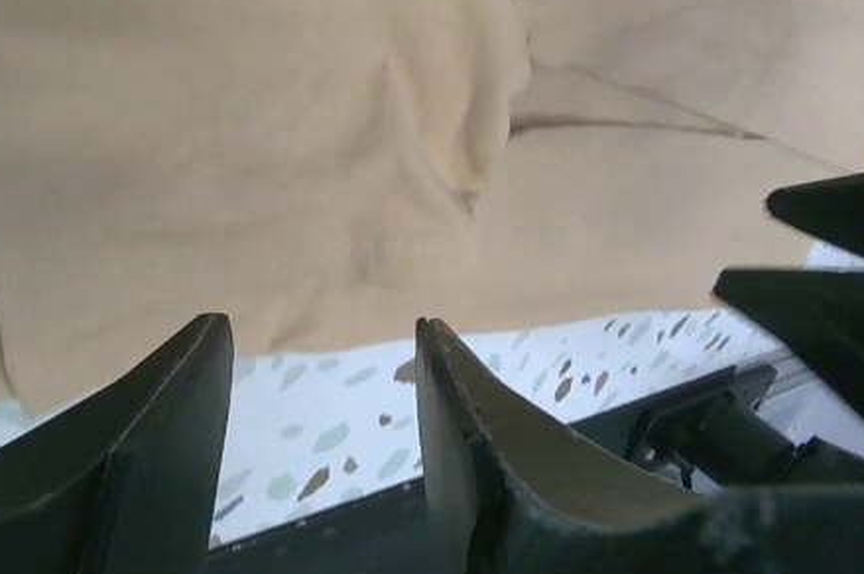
the tan cloth near <182, 16> along-axis offset from the gripper tips - 9.4 centimeters
required lateral move for the tan cloth near <182, 16> - Left
